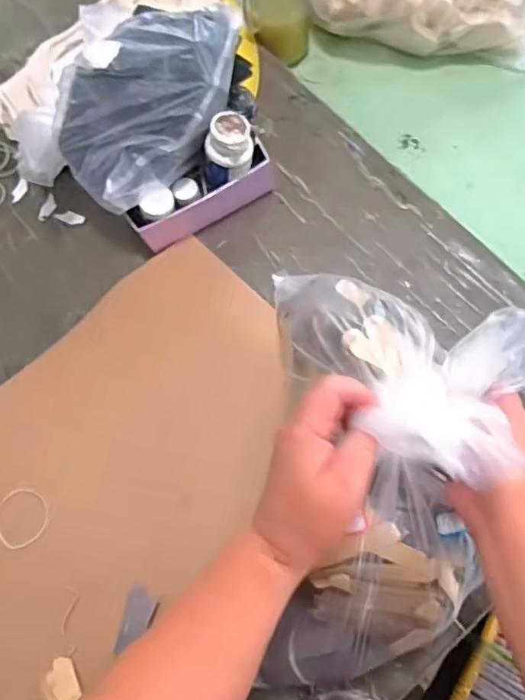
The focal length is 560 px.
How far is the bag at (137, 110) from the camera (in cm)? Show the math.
Edges: (224, 5), (106, 210)
Real span ≈ 24.2 cm
Apparent span = √((224 - 106)² + (210 - 5)²) = 237 px
Depth = focal length · real span / apparent span = 560 · 24.2 / 237 = 57.2 cm
